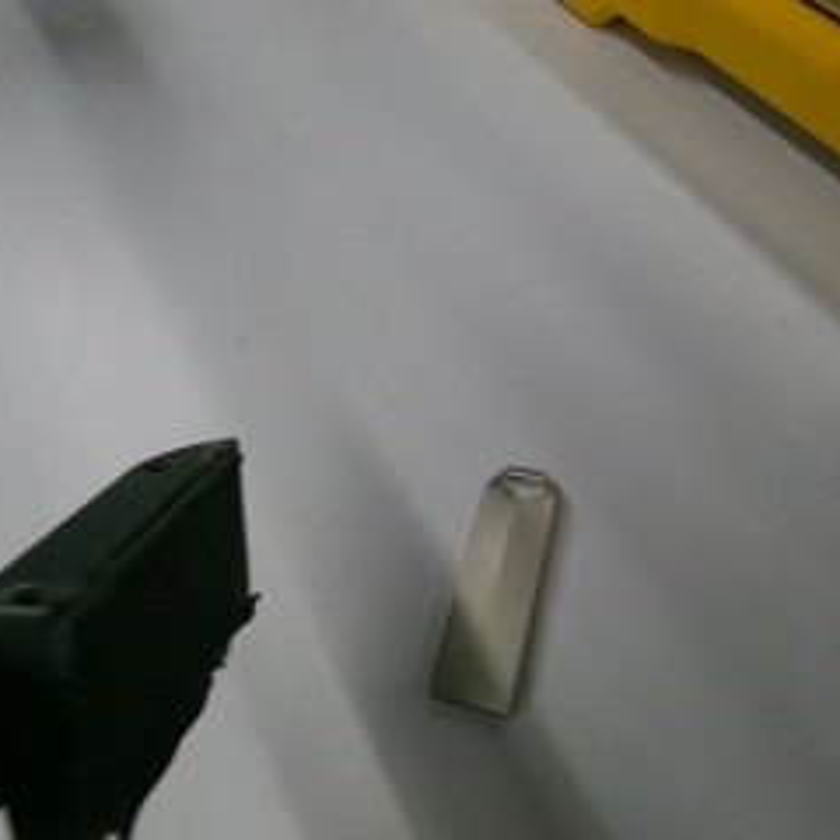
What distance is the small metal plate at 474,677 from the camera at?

4 inches

